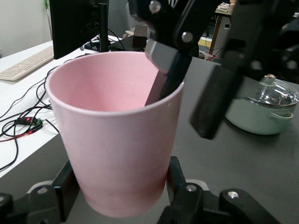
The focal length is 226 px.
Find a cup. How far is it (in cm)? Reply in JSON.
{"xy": [119, 142], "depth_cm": 9.2}
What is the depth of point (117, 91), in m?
0.153
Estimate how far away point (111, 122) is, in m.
0.086
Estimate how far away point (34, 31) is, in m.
2.485
